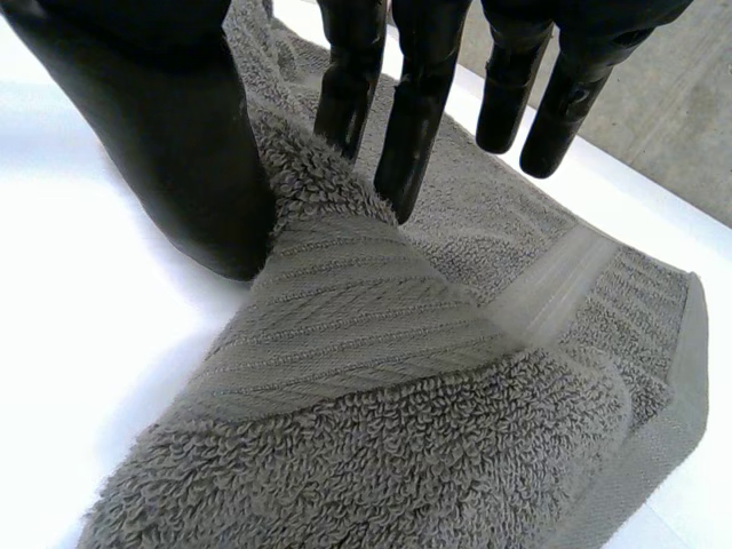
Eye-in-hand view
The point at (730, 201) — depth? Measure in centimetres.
Around 55.3 centimetres.
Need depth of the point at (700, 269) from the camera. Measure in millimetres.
Around 463 millimetres.
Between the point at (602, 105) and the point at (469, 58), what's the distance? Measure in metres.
Around 0.256 metres.
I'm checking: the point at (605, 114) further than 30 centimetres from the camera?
Yep.
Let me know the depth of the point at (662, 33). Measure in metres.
Around 0.580 metres.
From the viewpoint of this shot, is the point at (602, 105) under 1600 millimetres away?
Yep.
